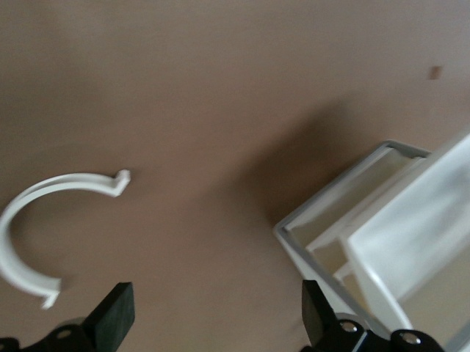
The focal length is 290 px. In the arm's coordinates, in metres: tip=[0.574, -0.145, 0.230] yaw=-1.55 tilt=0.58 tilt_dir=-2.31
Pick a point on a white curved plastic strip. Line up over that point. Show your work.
White curved plastic strip: pixel (23, 200)
Going straight down, the gripper lands at: (147, 152)
Offset right in the picture ≈ -0.139 m
Offset up in the picture ≈ -0.025 m
Picture right, in the arm's axes = (cos(yaw), sin(yaw)) = (cos(-1.55), sin(-1.55)) = (0.021, -1.000)
Picture up, in the arm's axes = (-sin(yaw), cos(yaw)) = (1.000, 0.021)
Move = offset right × picture right + offset up × picture up = -0.139 × (0.021, -1.000) + (-0.025) × (1.000, 0.021) = (-0.028, 0.138) m
Target = tip + move = (0.574, -0.145) + (-0.028, 0.138) = (0.546, -0.007) m
Length of the move = √((-0.028)² + 0.138²) = 0.141 m
Already lined up (within 0.02 m)? 0.141 ≥ 0.02, so no
